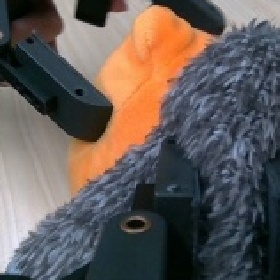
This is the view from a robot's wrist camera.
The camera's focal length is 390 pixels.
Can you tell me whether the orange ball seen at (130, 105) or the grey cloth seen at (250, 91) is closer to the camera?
Comparing the orange ball seen at (130, 105) with the grey cloth seen at (250, 91), the nearer to the camera is the grey cloth.
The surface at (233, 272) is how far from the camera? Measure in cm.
In camera coordinates, the surface at (233, 272) has a depth of 7.4cm.
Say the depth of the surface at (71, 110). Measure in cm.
The distance from the camera to the surface at (71, 110) is 14.3cm.
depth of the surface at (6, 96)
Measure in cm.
In camera coordinates, the surface at (6, 96) has a depth of 33.7cm.
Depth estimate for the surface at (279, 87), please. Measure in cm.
The distance between the lens and the surface at (279, 87) is 8.5cm.
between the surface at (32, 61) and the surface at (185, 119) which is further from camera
Comparing how far the surface at (32, 61) and the surface at (185, 119) are from the camera, the farther is the surface at (32, 61).
